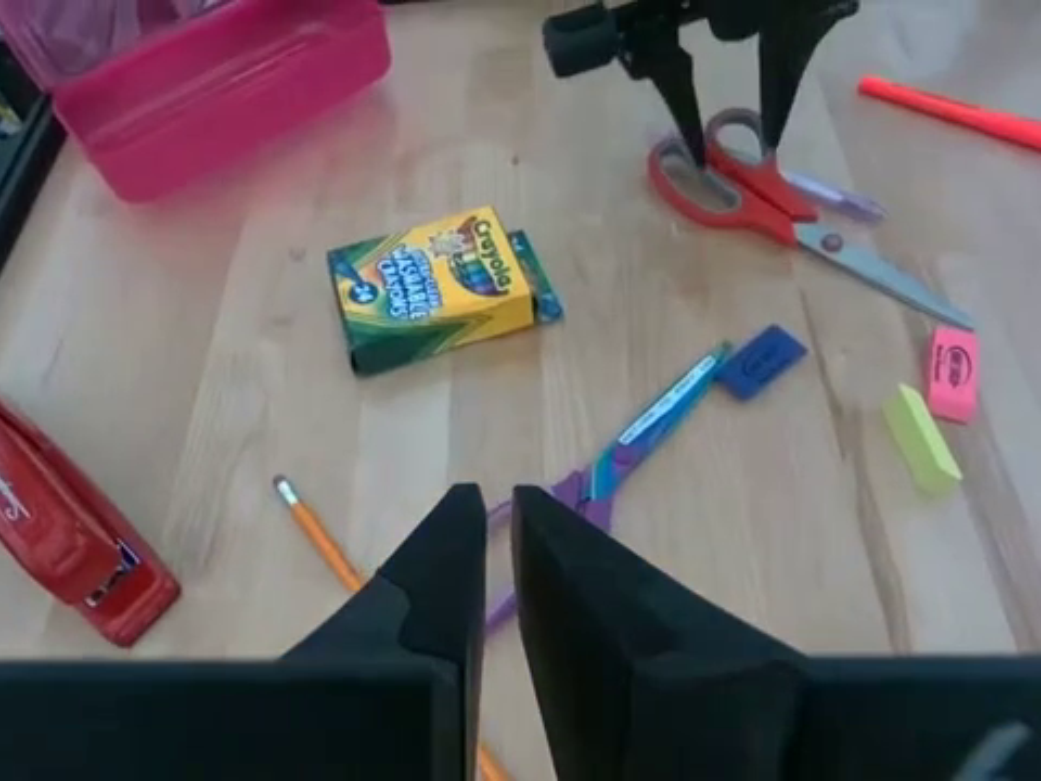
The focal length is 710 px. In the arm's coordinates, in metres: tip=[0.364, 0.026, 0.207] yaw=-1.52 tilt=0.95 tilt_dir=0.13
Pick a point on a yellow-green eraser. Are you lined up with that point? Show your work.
Yellow-green eraser: pixel (918, 437)
Where the gripper would land if it went straight down: (516, 730)
Offset right in the image: about 0.183 m
Offset up in the image: about 0.111 m
Image right, in the arm's axes = (cos(yaw), sin(yaw)) = (cos(-1.52), sin(-1.52)) = (0.051, -0.999)
Image up, in the arm's axes = (-sin(yaw), cos(yaw)) = (0.999, 0.051)
Move = offset right * image right + offset up * image up = 0.183 * (0.051, -0.999) + 0.111 * (0.999, 0.051) = (0.120, -0.177) m
Goal = tip + move = (0.364, 0.026) + (0.120, -0.177) = (0.484, -0.151) m
Length of the move = sqrt(0.120^2 + (-0.177)^2) = 0.214 m
Lined up (within 0.02 m)? 0.214 >= 0.02, so no
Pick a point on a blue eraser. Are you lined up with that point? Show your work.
Blue eraser: pixel (773, 350)
Where the gripper would land if it went straight down: (516, 730)
Offset right in the image: about 0.137 m
Offset up in the image: about 0.166 m
Image right, in the arm's axes = (cos(yaw), sin(yaw)) = (cos(-1.52), sin(-1.52)) = (0.051, -0.999)
Image up, in the arm's axes = (-sin(yaw), cos(yaw)) = (0.999, 0.051)
Move = offset right * image right + offset up * image up = 0.137 * (0.051, -0.999) + 0.166 * (0.999, 0.051) = (0.173, -0.128) m
Goal = tip + move = (0.364, 0.026) + (0.173, -0.128) = (0.537, -0.102) m
Length of the move = sqrt(0.173^2 + (-0.128)^2) = 0.215 m
Lined up (within 0.02 m)? 0.215 >= 0.02, so no
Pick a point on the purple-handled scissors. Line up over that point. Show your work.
Purple-handled scissors: pixel (590, 484)
Where the gripper would land if it went straight down: (516, 730)
Offset right in the image: about 0.040 m
Offset up in the image: about 0.102 m
Image right, in the arm's axes = (cos(yaw), sin(yaw)) = (cos(-1.52), sin(-1.52)) = (0.051, -0.999)
Image up, in the arm's axes = (-sin(yaw), cos(yaw)) = (0.999, 0.051)
Move = offset right * image right + offset up * image up = 0.040 * (0.051, -0.999) + 0.102 * (0.999, 0.051) = (0.104, -0.035) m
Goal = tip + move = (0.364, 0.026) + (0.104, -0.035) = (0.468, -0.009) m
Length of the move = sqrt(0.104^2 + (-0.035)^2) = 0.110 m
Lined up already (within 0.02 m)? 0.110 >= 0.02, so no
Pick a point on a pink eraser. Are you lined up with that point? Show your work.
Pink eraser: pixel (953, 367)
Where the gripper would land if it went straight down: (516, 730)
Offset right in the image: about 0.216 m
Offset up in the image: about 0.150 m
Image right, in the arm's axes = (cos(yaw), sin(yaw)) = (cos(-1.52), sin(-1.52)) = (0.051, -0.999)
Image up, in the arm's axes = (-sin(yaw), cos(yaw)) = (0.999, 0.051)
Move = offset right * image right + offset up * image up = 0.216 * (0.051, -0.999) + 0.150 * (0.999, 0.051) = (0.161, -0.208) m
Goal = tip + move = (0.364, 0.026) + (0.161, -0.208) = (0.525, -0.182) m
Length of the move = sqrt(0.161^2 + (-0.208)^2) = 0.263 m
Lined up (within 0.02 m)? 0.263 >= 0.02, so no
